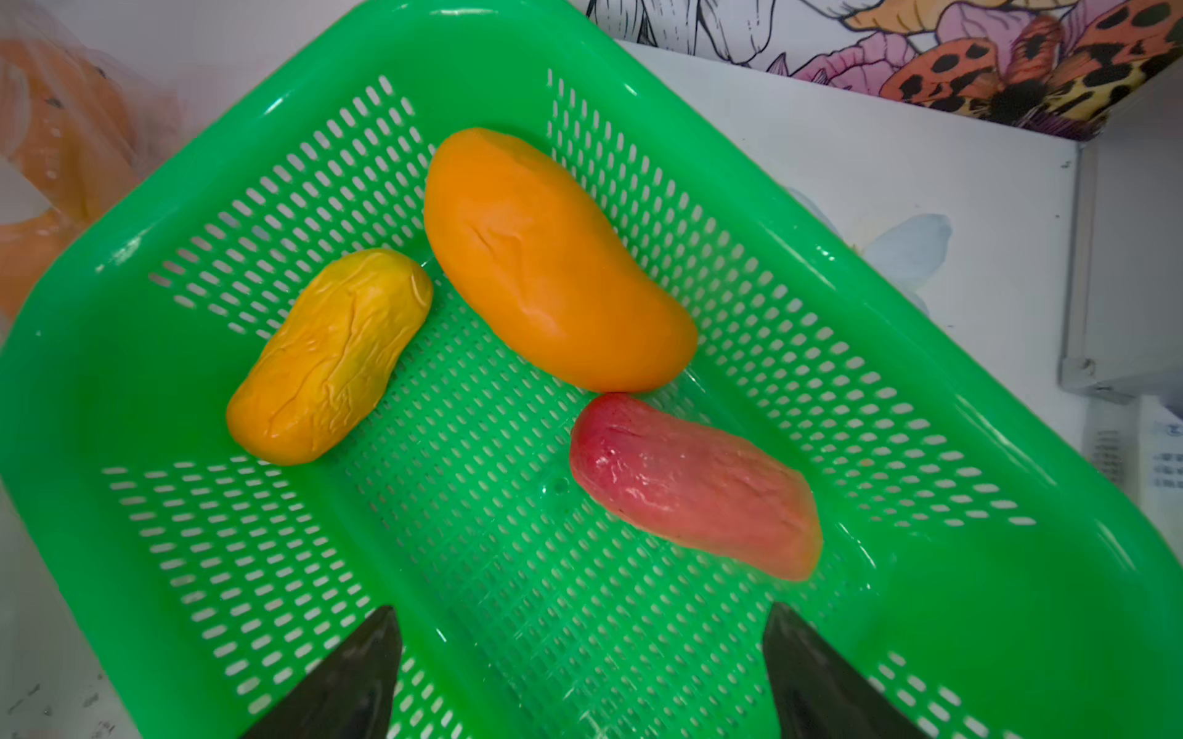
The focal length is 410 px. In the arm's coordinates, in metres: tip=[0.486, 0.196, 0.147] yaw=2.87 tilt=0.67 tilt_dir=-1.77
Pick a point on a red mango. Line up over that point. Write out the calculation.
Red mango: at (695, 487)
Going straight down, the gripper lands at: (597, 541)
Gap right in the picture ≈ 0.042 m
Gap up in the picture ≈ 0.026 m
Picture right, in the arm's axes = (cos(yaw), sin(yaw)) = (cos(2.87), sin(2.87)) = (-0.963, 0.268)
Picture up, in the arm's axes = (-sin(yaw), cos(yaw)) = (-0.268, -0.963)
Move = gap right × picture right + gap up × picture up = 0.042 × (-0.963, 0.268) + 0.026 × (-0.268, -0.963) = (-0.047, -0.014) m
Goal = tip + move = (0.486, 0.196) + (-0.047, -0.014) = (0.439, 0.182) m
Distance to move = √((-0.047)² + (-0.014)²) = 0.049 m
Lined up to begin with (within 0.02 m)? 0.049 ≥ 0.02, so no
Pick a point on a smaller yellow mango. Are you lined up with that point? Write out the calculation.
Smaller yellow mango: at (329, 356)
Going straight down, the gripper lands at: (597, 541)
Gap right in the picture ≈ -0.128 m
Gap up in the picture ≈ 0.083 m
Picture right, in the arm's axes = (cos(yaw), sin(yaw)) = (cos(2.87), sin(2.87)) = (-0.963, 0.268)
Picture up, in the arm's axes = (-sin(yaw), cos(yaw)) = (-0.268, -0.963)
Move = gap right × picture right + gap up × picture up = -0.128 × (-0.963, 0.268) + 0.083 × (-0.268, -0.963) = (0.101, -0.114) m
Goal = tip + move = (0.486, 0.196) + (0.101, -0.114) = (0.587, 0.082) m
Distance to move = √(0.101² + (-0.114)²) = 0.152 m
Lined up (within 0.02 m)? 0.152 ≥ 0.02, so no
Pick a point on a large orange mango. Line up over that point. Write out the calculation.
Large orange mango: at (549, 263)
Going straight down, the gripper lands at: (597, 541)
Gap right in the picture ≈ -0.020 m
Gap up in the picture ≈ 0.115 m
Picture right, in the arm's axes = (cos(yaw), sin(yaw)) = (cos(2.87), sin(2.87)) = (-0.963, 0.268)
Picture up, in the arm's axes = (-sin(yaw), cos(yaw)) = (-0.268, -0.963)
Move = gap right × picture right + gap up × picture up = -0.020 × (-0.963, 0.268) + 0.115 × (-0.268, -0.963) = (-0.012, -0.116) m
Goal = tip + move = (0.486, 0.196) + (-0.012, -0.116) = (0.474, 0.080) m
Distance to move = √((-0.012)² + (-0.116)²) = 0.117 m
Lined up to begin with (within 0.02 m)? 0.117 ≥ 0.02, so no
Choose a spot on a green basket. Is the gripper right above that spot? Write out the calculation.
Green basket: at (998, 615)
Going straight down, the gripper lands at: (597, 541)
Gap right in the picture ≈ 0.148 m
Gap up in the picture ≈ -0.015 m
Picture right, in the arm's axes = (cos(yaw), sin(yaw)) = (cos(2.87), sin(2.87)) = (-0.963, 0.268)
Picture up, in the arm's axes = (-sin(yaw), cos(yaw)) = (-0.268, -0.963)
Move = gap right × picture right + gap up × picture up = 0.148 × (-0.963, 0.268) + (-0.015) × (-0.268, -0.963) = (-0.139, 0.054) m
Goal = tip + move = (0.486, 0.196) + (-0.139, 0.054) = (0.347, 0.250) m
Distance to move = √((-0.139)² + 0.054²) = 0.149 m
Lined up (within 0.02 m)? 0.149 ≥ 0.02, so no
